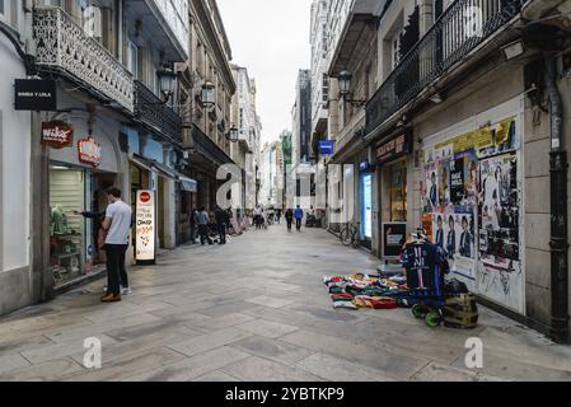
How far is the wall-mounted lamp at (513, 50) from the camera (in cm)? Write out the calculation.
Edge pixels: (503, 53), (523, 45)
Physical span ≈ 28.8 cm
Span in pixels = √((523 − 503)² + (53 − 45)²) = 22 px
Focal length ≈ 400 px
Depth = focal length × physical span ÷ span in pixels = 400 × 28.8 ÷ 22 = 523.6 cm
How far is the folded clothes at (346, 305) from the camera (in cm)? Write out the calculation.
Edge pixels: (332, 304), (356, 306)
Physical span ≈ 39.7 cm
Span in pixels = √((356 − 332)² + (306 − 304)²) = 24 px
Depth = focal length × physical span ÷ span in pixels = 400 × 39.7 ÷ 24 = 661.7 cm
